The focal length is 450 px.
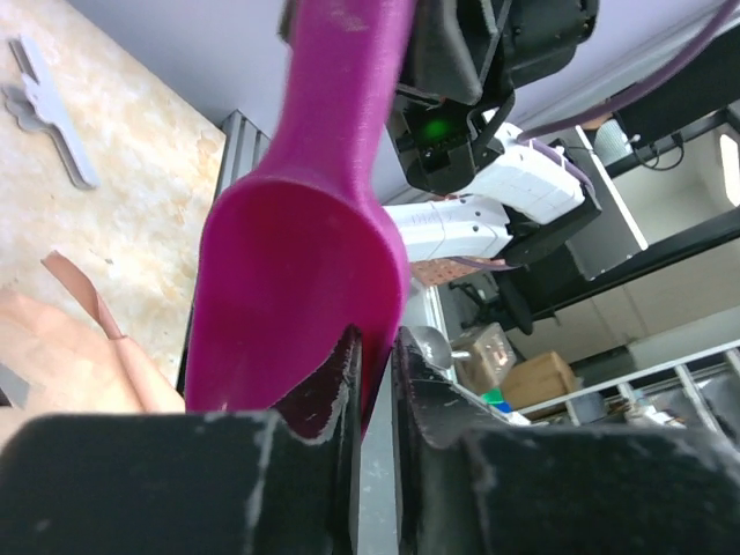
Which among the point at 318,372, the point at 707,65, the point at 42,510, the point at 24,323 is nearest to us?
the point at 42,510

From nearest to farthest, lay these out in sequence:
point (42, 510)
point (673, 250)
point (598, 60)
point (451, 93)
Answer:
1. point (42, 510)
2. point (451, 93)
3. point (598, 60)
4. point (673, 250)

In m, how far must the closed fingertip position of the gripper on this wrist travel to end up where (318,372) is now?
0.049

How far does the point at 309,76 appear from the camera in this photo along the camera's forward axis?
94 mm

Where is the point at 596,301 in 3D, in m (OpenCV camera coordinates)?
(1.743, 0.181, 3.560)

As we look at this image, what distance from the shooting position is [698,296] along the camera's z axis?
10.637 ft

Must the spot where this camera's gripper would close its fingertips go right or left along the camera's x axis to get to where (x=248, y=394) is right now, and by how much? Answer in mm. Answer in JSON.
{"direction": "left", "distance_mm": 38}

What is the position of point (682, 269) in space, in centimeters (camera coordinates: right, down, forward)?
(223.8, -6.1, 326.1)

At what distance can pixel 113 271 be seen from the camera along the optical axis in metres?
0.388

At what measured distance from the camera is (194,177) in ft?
1.734

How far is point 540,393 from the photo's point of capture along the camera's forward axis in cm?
318.8

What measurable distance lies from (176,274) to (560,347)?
3.757 m

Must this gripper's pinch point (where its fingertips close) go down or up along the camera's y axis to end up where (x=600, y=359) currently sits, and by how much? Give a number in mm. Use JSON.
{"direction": "down", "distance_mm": 613}

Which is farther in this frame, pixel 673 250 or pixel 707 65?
pixel 673 250

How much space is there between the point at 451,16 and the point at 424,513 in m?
0.114

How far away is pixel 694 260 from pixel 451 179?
3670mm

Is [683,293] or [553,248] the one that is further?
[683,293]

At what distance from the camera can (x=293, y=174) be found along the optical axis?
99 millimetres

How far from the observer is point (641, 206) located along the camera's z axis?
136.26 inches

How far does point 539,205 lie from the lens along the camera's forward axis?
443mm

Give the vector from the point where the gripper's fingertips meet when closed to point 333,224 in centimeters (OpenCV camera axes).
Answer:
(-1.1, -3.2, -4.3)

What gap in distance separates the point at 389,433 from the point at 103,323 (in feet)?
1.472

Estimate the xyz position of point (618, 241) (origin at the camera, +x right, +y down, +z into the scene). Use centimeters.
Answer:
(45.7, -7.0, 84.7)

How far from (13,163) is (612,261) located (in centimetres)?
91.1

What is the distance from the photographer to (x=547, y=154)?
44.1 cm

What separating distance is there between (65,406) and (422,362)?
0.768 feet
